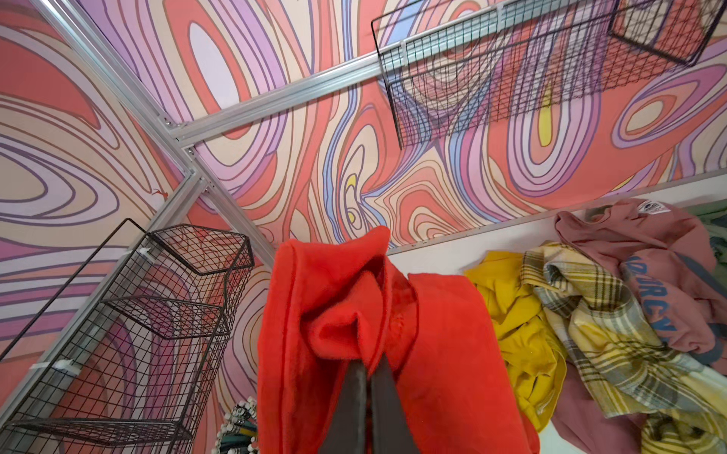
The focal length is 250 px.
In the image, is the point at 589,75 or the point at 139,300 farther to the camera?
the point at 589,75

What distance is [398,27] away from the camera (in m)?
0.434

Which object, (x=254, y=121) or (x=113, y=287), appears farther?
(x=254, y=121)

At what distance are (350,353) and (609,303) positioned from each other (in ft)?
1.499

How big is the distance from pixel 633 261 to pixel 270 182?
2.366 ft

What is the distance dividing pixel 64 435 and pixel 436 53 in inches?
27.80

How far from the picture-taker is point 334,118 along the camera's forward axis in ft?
1.732

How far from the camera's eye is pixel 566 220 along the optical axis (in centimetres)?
55.4

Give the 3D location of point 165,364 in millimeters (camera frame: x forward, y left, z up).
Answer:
(419, 329, -219)

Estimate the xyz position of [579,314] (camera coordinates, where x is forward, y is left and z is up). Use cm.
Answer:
(38.5, -32.5, -13.0)

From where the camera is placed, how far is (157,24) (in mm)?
418

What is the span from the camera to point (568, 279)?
0.398m

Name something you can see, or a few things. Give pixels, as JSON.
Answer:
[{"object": "cloth", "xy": [452, 354]}]

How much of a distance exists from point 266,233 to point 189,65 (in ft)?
1.296

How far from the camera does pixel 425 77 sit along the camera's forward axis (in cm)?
48.3

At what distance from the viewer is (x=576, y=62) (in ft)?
1.548

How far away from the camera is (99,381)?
33.3cm

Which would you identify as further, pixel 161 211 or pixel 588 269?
pixel 161 211
